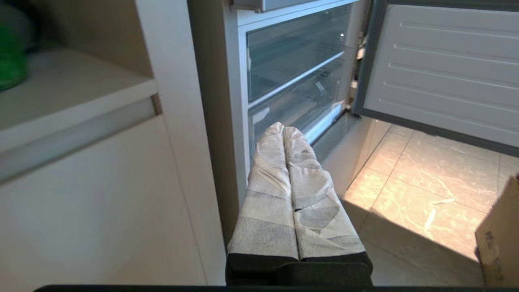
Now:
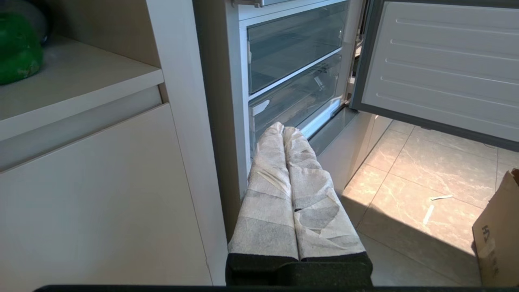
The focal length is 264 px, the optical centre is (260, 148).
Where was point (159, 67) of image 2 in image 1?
[152, 77]
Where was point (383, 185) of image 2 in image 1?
[384, 189]
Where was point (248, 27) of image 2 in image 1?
[247, 33]
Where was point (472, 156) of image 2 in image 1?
[473, 159]
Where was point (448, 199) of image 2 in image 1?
[450, 203]
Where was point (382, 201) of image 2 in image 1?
[383, 205]
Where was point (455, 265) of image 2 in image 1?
[459, 271]
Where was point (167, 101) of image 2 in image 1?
[161, 112]
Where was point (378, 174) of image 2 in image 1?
[379, 178]
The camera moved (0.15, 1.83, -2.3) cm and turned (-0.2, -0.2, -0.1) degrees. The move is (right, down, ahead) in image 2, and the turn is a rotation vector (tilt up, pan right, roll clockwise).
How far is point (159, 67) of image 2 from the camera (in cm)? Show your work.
Same point in image 1: (152, 77)
Lens distortion: small
Without the rotation = (152, 77) rotated by (0.2, 0.2, 0.1) degrees = (153, 76)
Disparity in y = 76 - 67 = 9 px, too small to triangulate
Estimated depth ≈ 35.9 cm
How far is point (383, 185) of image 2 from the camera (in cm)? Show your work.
Same point in image 1: (384, 189)
Lens distortion: small
Without the rotation = (384, 189) rotated by (0.2, 0.2, 0.1) degrees = (385, 188)
Disparity in y = 188 - 185 = 3 px, too small to triangulate
Estimated depth ≈ 159.4 cm
